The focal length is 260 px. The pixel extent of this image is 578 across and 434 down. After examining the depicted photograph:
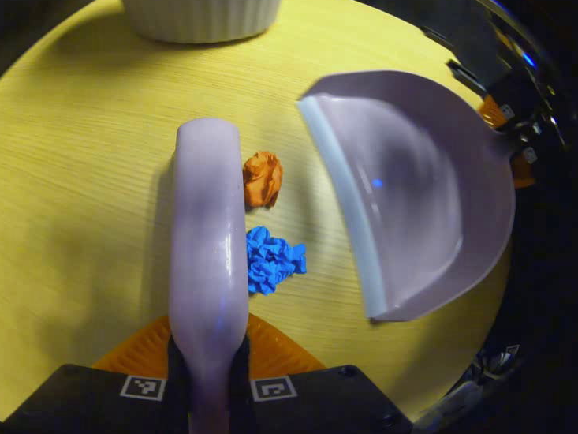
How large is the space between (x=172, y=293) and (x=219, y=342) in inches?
1.34

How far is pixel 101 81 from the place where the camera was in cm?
15.4

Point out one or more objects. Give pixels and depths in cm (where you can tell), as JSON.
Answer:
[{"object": "crumpled blue paper wad", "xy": [273, 260], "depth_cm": 15.4}, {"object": "small lilac plastic broom", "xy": [209, 228], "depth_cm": 11.1}, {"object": "dustpan", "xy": [410, 196]}, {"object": "yellow wood-grain desk", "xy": [56, 212], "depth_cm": 12.7}, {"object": "crumpled orange paper wad", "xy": [262, 178], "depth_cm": 16.2}]

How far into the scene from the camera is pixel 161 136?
163 millimetres

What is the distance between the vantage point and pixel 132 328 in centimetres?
13.5

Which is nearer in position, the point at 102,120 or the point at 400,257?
the point at 102,120

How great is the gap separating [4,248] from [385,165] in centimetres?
35.0

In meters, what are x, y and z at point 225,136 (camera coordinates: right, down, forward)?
(-0.033, -0.051, 0.130)

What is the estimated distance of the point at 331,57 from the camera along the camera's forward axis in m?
0.238

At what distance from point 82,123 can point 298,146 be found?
7.28 inches

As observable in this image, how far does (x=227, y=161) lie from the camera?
0.127 metres

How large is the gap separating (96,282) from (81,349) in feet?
0.230

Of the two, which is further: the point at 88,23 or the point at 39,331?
the point at 88,23

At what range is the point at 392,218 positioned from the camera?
0.211 metres

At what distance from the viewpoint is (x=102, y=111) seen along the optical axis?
0.150 metres

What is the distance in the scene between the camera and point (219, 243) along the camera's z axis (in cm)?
11.1

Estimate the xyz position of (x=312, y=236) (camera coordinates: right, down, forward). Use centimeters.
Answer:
(1.8, 1.6, 18.7)
